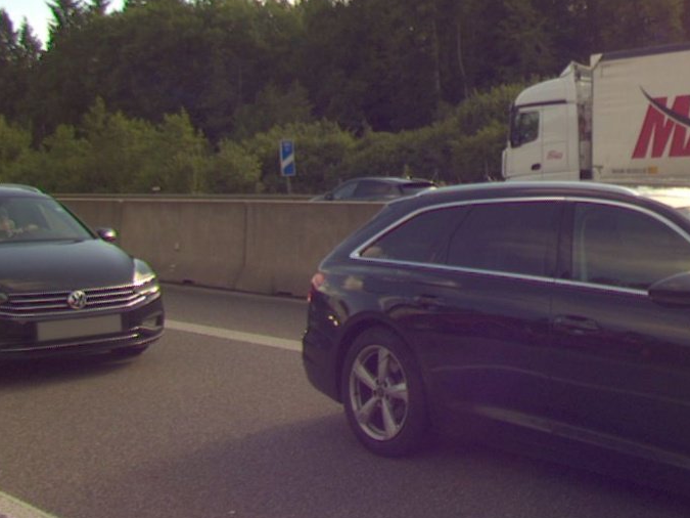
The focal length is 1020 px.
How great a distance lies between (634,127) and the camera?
69.6 feet

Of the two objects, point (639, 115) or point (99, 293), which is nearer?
point (99, 293)

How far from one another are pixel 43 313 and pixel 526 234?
4252mm

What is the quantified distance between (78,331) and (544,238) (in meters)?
4.17

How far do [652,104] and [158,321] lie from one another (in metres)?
15.2

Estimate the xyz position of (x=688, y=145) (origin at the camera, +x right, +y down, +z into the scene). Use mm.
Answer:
(7074, -2240, 20147)

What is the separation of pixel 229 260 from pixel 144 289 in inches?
218

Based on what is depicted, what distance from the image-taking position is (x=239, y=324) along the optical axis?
1125 centimetres

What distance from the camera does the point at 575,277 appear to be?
4.56 meters

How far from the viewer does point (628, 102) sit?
69.8 ft

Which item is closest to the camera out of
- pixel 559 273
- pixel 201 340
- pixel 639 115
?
pixel 559 273

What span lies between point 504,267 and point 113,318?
4108 millimetres

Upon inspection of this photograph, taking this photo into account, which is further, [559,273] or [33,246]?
[33,246]

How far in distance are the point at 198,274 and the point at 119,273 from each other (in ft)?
21.8

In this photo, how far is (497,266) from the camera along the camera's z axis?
5060 mm

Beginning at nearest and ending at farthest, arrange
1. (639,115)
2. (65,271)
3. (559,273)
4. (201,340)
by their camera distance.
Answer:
1. (559,273)
2. (65,271)
3. (201,340)
4. (639,115)

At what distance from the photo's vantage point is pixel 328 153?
64167 mm

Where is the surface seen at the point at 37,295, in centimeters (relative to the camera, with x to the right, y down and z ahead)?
(-221, 24, 808)

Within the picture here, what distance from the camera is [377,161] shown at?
5570cm

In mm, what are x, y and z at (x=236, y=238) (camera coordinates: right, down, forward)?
(-1404, -302, 14311)

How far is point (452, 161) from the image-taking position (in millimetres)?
54213

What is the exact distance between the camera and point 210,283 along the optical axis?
47.7 feet
